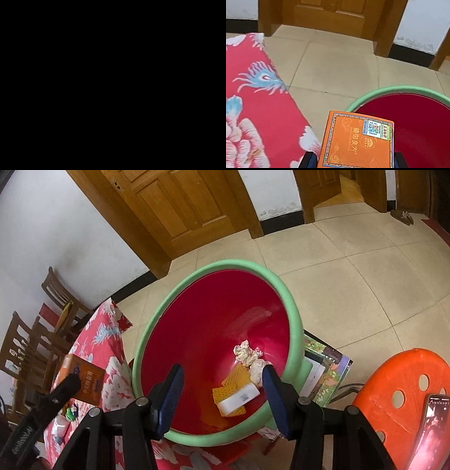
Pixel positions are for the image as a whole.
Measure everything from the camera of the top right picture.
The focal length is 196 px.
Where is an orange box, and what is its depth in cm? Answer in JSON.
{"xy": [357, 149], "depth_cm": 11.0}
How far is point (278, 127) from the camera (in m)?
0.205
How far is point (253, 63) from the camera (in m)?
0.265
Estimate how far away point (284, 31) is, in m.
1.363
